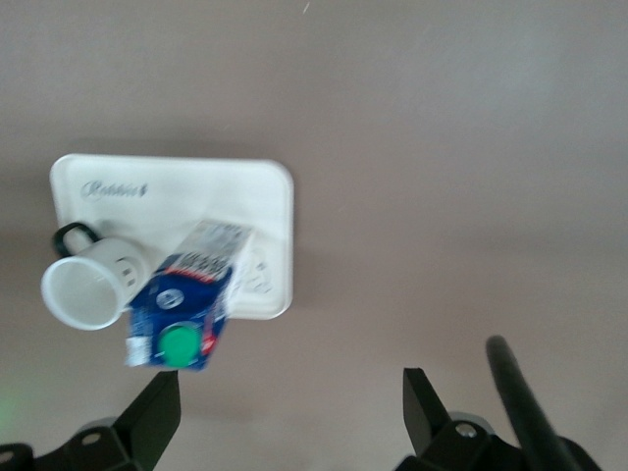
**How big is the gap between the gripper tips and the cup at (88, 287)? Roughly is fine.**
roughly 43 cm

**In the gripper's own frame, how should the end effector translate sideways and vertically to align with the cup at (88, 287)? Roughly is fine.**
28 cm to the left, 4 cm down

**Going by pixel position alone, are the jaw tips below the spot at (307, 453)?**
no

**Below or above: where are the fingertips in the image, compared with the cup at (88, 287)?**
below

